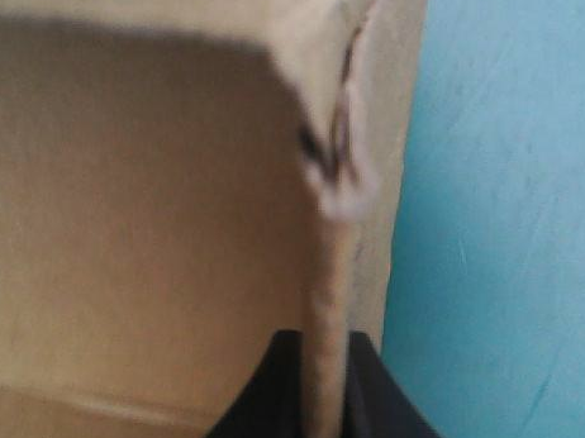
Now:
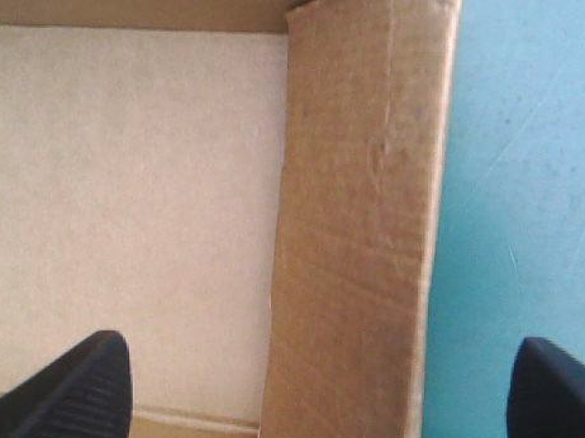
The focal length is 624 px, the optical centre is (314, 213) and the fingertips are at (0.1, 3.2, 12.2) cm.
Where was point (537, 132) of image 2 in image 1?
[490, 102]
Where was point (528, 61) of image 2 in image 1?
[481, 18]
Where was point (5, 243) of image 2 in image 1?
out of view
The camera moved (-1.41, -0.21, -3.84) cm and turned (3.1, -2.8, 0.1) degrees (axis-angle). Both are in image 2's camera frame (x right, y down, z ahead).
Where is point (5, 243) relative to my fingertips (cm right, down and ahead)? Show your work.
Match in image 1: out of view, so can't triangulate
Estimated depth ≈ 29.4 cm
Right of the camera ≈ -14.4 cm
Down from the camera ≈ 1.4 cm
Offset = (right, down, depth) − fingertips = (-14.4, 1.4, 29.4) − (0.1, 3.2, 12.2) = (-14.5, -1.8, 17.2) cm
If I closed now, would that point be between the fingertips? no
